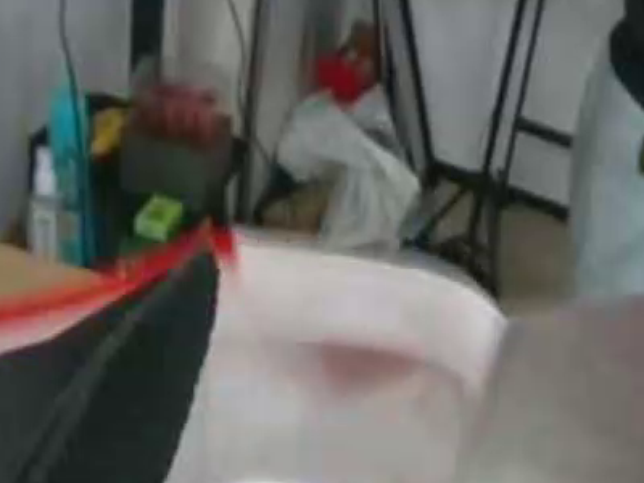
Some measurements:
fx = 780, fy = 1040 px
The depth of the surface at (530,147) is 284cm.
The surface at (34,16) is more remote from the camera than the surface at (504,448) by 88cm.
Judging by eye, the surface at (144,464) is 10cm from the camera.
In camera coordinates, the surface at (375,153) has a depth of 216cm.
